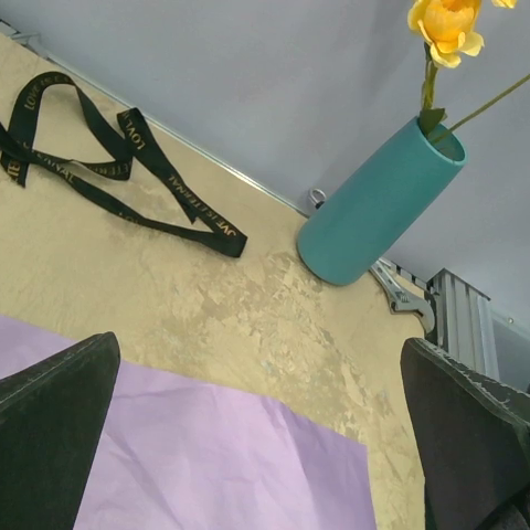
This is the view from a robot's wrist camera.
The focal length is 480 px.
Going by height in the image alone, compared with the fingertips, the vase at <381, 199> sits higher.
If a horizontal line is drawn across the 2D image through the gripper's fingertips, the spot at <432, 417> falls below it.
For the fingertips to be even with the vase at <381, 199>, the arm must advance 311 millimeters.
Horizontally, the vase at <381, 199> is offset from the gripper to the right.
